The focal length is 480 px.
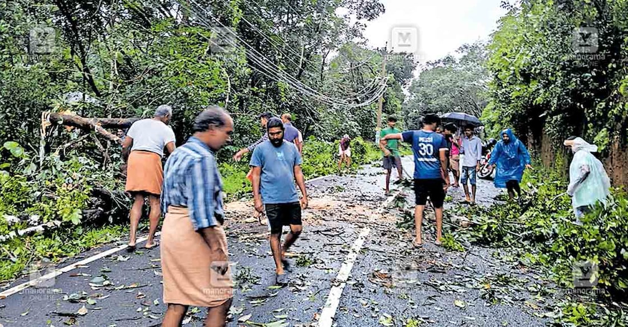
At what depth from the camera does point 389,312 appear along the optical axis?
4516 mm

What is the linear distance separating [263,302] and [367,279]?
136 cm

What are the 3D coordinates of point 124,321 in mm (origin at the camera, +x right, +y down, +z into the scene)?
(-1670, 1393, 4216)

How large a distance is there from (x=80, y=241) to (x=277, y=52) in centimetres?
1705

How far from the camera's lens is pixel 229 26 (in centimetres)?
1808

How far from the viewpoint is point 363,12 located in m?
29.4

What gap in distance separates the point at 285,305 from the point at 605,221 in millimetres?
3658

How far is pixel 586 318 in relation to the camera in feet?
13.9

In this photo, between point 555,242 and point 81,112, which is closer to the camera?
point 555,242

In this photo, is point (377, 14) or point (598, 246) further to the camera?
point (377, 14)

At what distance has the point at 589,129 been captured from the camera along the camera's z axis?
10.8 meters

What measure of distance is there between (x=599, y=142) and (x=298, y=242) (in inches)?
263

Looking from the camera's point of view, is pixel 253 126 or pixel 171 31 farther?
pixel 253 126

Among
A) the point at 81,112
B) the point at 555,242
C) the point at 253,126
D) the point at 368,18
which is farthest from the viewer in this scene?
the point at 368,18

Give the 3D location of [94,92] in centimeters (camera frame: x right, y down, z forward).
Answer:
(-533, -173, 1166)

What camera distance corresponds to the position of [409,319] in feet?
14.3

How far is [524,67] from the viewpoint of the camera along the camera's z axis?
12.9m

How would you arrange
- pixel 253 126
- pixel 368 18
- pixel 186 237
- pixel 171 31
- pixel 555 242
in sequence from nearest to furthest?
pixel 186 237
pixel 555 242
pixel 171 31
pixel 253 126
pixel 368 18

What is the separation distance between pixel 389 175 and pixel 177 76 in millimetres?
5832

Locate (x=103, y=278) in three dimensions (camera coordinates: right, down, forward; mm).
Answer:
(-2349, 1285, 5341)

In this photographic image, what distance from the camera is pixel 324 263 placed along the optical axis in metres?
6.13

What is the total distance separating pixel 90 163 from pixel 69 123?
40.2 inches

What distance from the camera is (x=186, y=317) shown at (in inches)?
167
